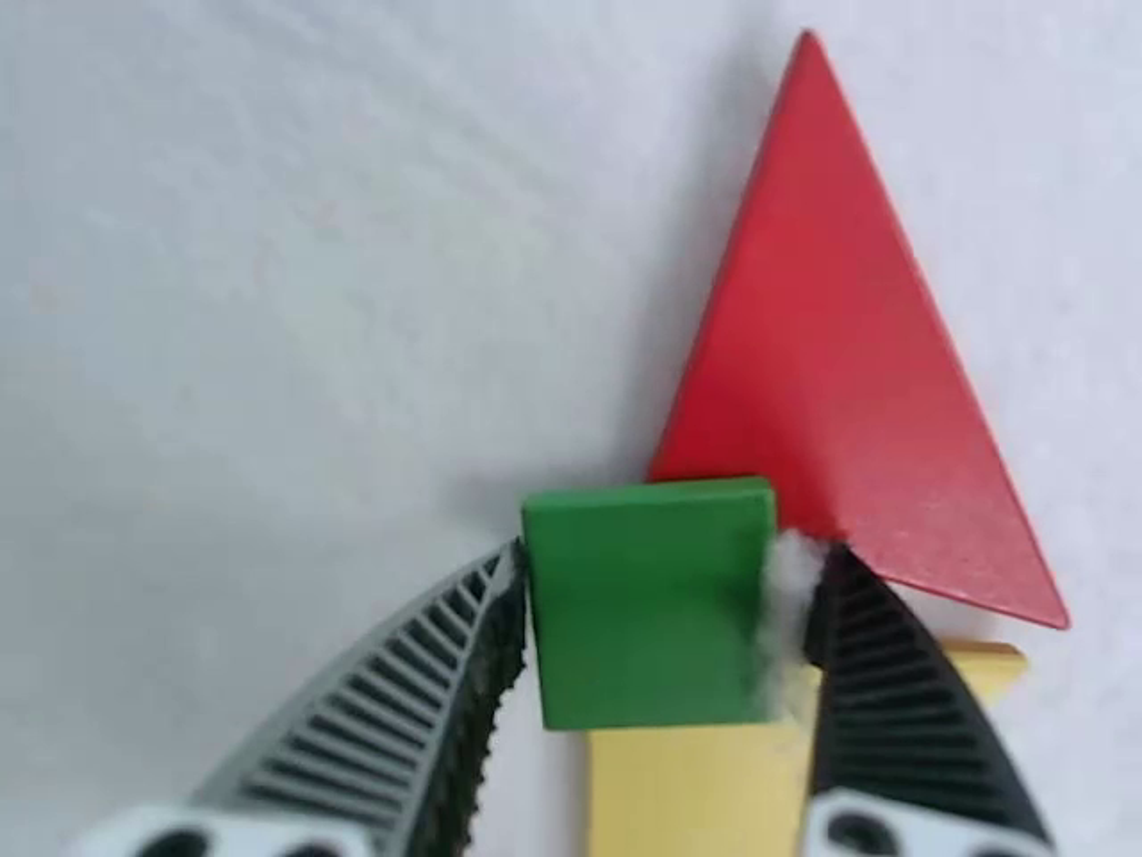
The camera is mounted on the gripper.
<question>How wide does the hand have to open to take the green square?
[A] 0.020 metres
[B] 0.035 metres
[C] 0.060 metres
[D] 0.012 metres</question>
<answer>B</answer>
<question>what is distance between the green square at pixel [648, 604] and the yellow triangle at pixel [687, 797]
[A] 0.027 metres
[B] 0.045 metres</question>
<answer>B</answer>
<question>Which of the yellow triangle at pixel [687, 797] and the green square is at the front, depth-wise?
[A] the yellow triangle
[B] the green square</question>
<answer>B</answer>
